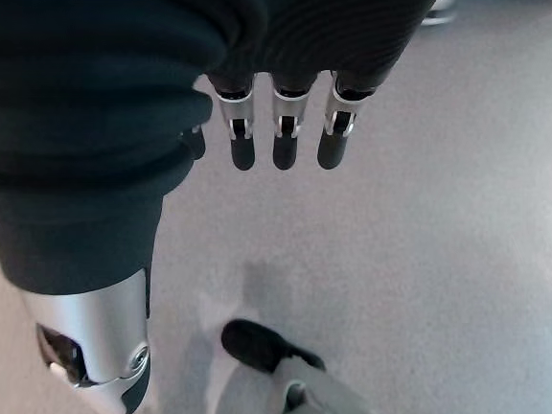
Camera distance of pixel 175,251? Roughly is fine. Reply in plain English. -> That's 57 cm.
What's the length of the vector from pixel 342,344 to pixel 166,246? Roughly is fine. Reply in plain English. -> Just about 38 cm.
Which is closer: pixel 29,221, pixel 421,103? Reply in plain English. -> Should be pixel 29,221.
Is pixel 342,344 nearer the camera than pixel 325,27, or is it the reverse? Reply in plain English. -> Pretty sure it's pixel 325,27.
